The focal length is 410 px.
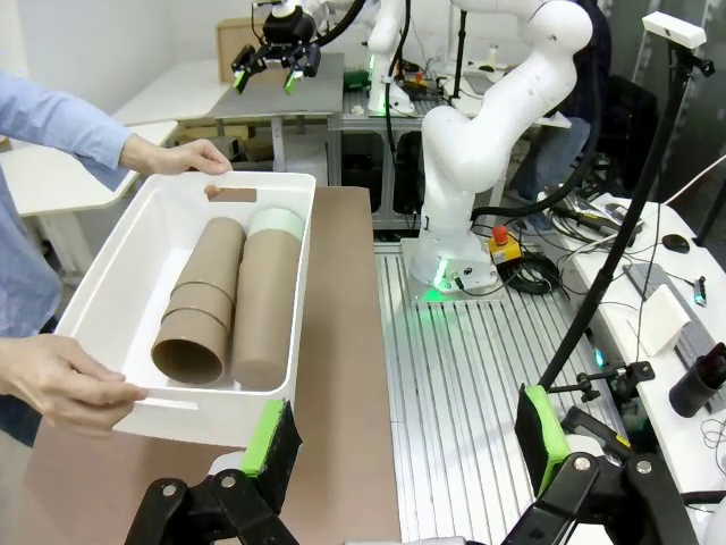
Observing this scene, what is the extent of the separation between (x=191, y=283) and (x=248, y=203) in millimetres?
182

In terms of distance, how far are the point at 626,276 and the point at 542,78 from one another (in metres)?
0.566

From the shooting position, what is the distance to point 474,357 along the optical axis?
855mm

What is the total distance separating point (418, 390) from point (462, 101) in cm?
152.1

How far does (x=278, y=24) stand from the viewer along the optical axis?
58.0 centimetres

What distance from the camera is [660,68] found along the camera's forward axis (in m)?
2.500

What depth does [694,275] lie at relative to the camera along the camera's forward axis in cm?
93.3

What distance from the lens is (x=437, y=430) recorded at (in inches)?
28.57

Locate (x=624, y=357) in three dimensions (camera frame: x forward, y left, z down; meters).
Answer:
(0.739, -0.548, 0.160)

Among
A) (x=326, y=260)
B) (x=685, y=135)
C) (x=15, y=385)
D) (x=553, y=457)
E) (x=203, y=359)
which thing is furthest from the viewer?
(x=685, y=135)

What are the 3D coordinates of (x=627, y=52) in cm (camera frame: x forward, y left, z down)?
(289.6, -249.5, -215.6)

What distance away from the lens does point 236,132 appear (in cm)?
204.0

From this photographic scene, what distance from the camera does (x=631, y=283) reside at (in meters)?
0.896

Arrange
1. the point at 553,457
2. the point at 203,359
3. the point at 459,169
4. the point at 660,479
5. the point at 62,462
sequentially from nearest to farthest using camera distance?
1. the point at 660,479
2. the point at 553,457
3. the point at 203,359
4. the point at 62,462
5. the point at 459,169

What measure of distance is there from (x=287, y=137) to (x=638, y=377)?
1.699 metres

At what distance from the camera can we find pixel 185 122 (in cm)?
169.0

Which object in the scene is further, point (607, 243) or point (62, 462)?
point (607, 243)

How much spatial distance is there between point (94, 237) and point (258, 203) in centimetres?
191.2

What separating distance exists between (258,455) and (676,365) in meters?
0.925

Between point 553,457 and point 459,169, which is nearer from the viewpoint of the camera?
point 553,457

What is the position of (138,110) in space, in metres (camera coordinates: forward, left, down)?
(1.797, 1.172, -0.885)

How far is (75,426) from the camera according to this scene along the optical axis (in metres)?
0.270

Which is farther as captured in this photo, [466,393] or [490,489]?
[466,393]
